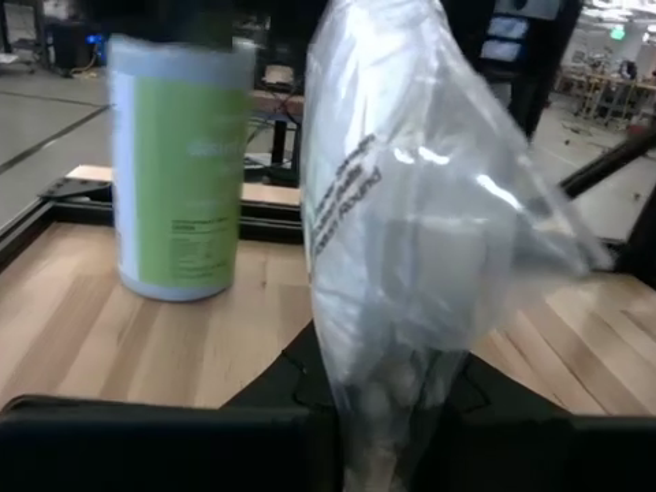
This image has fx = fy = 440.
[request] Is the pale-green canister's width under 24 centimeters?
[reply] yes
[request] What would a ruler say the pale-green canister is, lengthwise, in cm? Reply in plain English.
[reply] Estimated 20.7 centimeters.
